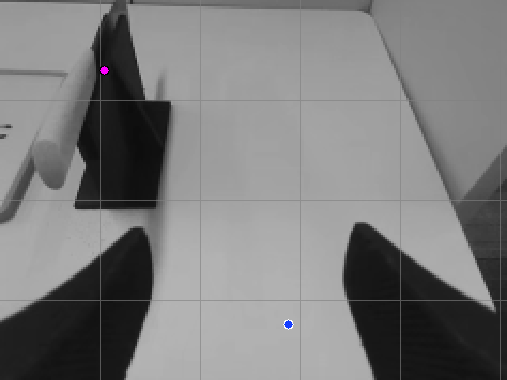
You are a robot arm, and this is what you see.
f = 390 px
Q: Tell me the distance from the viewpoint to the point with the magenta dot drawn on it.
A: 13.0 inches
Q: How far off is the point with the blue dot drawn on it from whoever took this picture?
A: 12.9 inches
